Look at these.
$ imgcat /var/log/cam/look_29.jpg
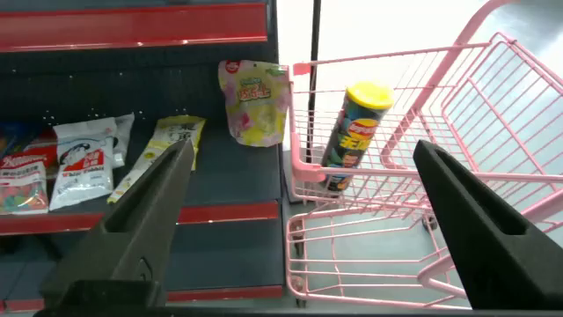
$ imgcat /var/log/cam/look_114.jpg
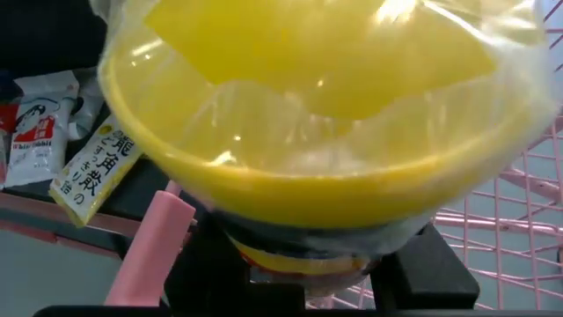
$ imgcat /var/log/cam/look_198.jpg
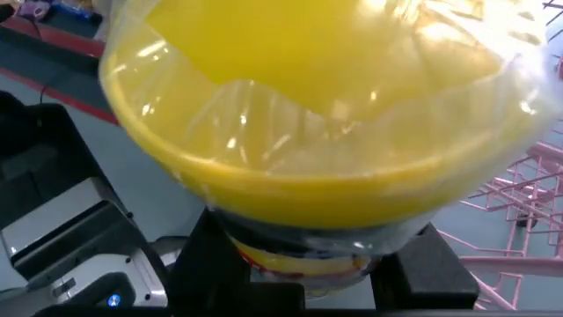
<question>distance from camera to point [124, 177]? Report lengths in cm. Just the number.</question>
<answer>110.9</answer>
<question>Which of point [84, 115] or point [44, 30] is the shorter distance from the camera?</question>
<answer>point [44, 30]</answer>
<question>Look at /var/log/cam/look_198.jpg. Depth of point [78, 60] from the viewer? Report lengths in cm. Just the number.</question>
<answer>130.6</answer>
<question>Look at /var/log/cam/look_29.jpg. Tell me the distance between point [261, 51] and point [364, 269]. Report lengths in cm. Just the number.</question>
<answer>84.8</answer>
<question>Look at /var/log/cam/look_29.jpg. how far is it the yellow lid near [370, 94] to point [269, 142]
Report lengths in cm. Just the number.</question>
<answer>36.3</answer>
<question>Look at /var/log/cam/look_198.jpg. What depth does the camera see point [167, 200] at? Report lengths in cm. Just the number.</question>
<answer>105.0</answer>
